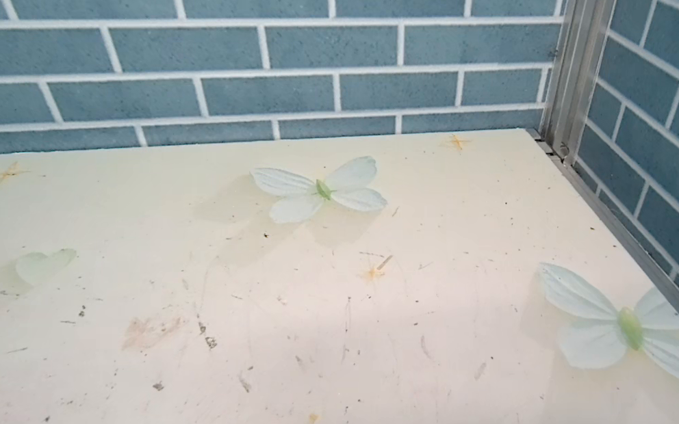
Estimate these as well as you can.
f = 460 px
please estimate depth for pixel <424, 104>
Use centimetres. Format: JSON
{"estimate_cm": 47.7}
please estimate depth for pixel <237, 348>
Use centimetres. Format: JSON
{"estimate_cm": 25.8}
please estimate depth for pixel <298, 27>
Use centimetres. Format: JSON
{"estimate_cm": 43.6}
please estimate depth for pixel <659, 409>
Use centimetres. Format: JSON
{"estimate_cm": 20.4}
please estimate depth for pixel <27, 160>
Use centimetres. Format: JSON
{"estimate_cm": 43.8}
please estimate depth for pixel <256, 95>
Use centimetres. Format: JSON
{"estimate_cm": 46.6}
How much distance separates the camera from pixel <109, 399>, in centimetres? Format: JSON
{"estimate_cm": 24.0}
